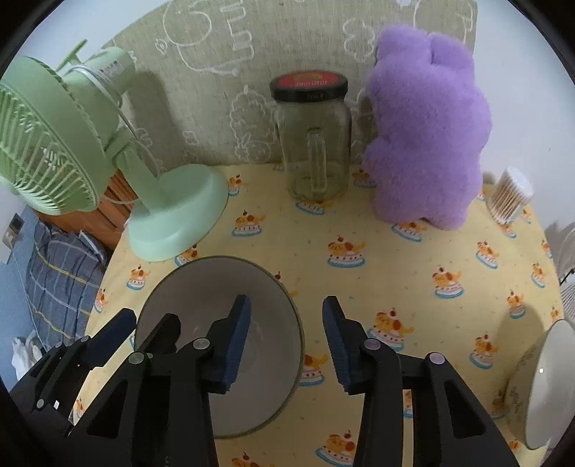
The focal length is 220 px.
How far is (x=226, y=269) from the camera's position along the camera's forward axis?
0.505 feet

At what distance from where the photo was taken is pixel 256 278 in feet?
0.478

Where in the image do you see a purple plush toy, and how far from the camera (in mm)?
(428,137), 145 mm

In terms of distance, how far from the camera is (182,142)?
0.998 feet

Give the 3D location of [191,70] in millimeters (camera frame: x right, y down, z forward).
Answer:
(-122, -226, 197)

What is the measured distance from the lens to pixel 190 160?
1.099ft

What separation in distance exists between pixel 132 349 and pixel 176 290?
13.1 centimetres

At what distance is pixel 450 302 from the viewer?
0.170m

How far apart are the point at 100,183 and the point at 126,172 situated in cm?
7.5

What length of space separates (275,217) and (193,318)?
0.147 meters

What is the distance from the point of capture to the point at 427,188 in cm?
17.2

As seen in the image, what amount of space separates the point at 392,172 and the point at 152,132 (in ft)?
1.183

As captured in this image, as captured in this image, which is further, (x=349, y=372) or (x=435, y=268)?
(x=435, y=268)

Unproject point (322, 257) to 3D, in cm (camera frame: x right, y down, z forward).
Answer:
(3.7, 1.1, 22.0)

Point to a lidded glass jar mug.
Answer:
[316,144]

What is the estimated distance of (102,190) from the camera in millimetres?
145

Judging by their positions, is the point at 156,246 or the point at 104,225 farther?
the point at 104,225

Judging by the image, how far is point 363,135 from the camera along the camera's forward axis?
25.5cm

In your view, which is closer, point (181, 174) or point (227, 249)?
point (227, 249)

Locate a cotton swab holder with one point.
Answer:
[510,194]
